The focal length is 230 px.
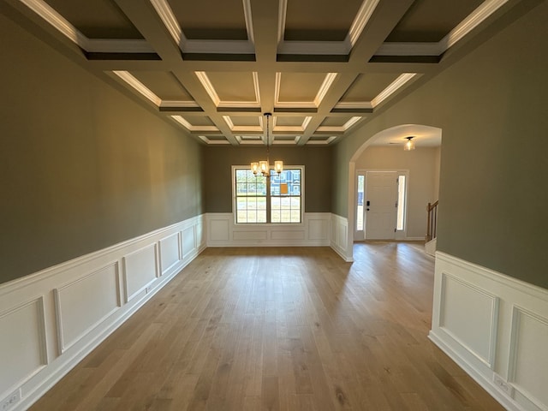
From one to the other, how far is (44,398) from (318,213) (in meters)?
5.76

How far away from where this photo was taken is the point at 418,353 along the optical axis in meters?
2.24

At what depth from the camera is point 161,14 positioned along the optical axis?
1640mm

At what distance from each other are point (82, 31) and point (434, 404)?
3.98m

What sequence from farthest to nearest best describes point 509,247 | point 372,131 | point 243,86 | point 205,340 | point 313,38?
1. point 372,131
2. point 243,86
3. point 205,340
4. point 313,38
5. point 509,247

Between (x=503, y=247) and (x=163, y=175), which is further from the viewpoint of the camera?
(x=163, y=175)

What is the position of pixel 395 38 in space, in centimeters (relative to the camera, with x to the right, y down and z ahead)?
(105, -144, 200)

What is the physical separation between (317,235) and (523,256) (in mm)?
5044

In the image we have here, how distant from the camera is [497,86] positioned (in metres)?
1.72

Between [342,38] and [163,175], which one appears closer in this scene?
[342,38]

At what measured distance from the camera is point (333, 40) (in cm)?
204

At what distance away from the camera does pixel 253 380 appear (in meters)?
1.91

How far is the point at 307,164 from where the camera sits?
643 centimetres

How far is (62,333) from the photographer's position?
1.97 m

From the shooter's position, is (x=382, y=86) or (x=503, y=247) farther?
(x=382, y=86)

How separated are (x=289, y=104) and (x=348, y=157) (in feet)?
6.86

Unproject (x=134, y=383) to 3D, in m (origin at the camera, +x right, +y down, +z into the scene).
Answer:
(-1.14, 1.46, 1.89)

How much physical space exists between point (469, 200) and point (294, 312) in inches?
88.1

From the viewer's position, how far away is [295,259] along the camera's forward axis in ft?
17.2

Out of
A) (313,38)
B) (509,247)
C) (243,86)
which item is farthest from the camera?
(243,86)

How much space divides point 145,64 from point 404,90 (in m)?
2.77

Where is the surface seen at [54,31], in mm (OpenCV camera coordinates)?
(-1649, -1308, 1735)

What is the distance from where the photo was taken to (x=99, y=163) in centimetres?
244
